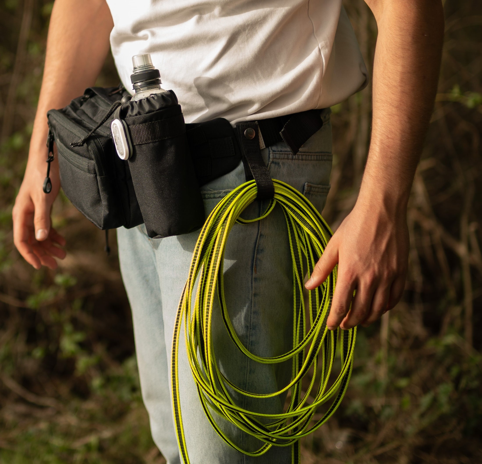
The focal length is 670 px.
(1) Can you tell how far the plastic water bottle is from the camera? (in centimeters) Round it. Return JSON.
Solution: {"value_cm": 86}
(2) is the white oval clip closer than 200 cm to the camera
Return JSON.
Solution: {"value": true}
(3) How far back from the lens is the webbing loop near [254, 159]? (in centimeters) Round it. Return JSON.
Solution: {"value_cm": 91}
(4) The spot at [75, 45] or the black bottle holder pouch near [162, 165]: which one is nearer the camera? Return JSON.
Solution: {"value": "black bottle holder pouch near [162, 165]"}
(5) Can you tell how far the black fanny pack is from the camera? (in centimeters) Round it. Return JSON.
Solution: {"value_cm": 86}
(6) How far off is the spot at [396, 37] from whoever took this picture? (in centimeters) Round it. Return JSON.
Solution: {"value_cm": 82}
